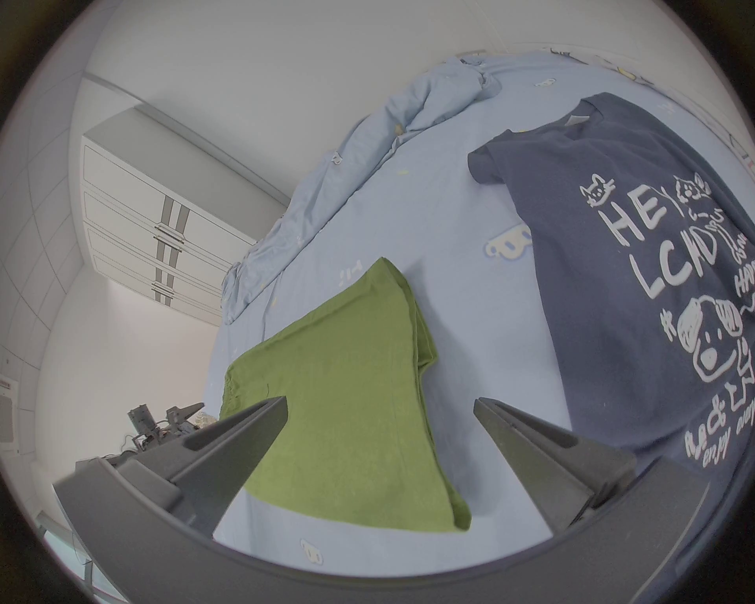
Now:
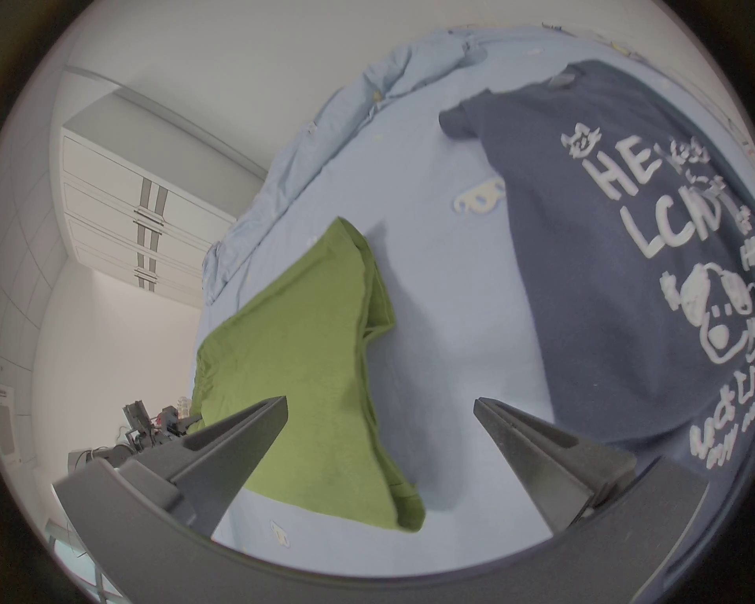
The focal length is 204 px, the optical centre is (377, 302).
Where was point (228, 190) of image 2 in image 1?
[248, 213]
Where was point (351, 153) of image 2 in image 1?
[378, 187]
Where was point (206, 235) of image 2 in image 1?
[226, 256]
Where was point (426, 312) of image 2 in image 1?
[465, 347]
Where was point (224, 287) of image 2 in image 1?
[245, 308]
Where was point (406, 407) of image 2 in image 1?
[449, 429]
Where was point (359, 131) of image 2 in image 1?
[382, 164]
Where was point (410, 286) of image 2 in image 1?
[449, 323]
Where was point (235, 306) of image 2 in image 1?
[261, 329]
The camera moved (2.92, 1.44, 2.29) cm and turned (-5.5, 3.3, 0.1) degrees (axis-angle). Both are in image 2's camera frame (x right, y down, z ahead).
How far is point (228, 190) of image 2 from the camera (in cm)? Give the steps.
Same point in image 1: (248, 213)
Lens distortion: too large to triangulate
Estimated depth ≈ 100.2 cm
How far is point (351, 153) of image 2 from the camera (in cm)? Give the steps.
Same point in image 1: (378, 187)
Lens distortion: too large to triangulate
Estimated depth ≈ 34.2 cm
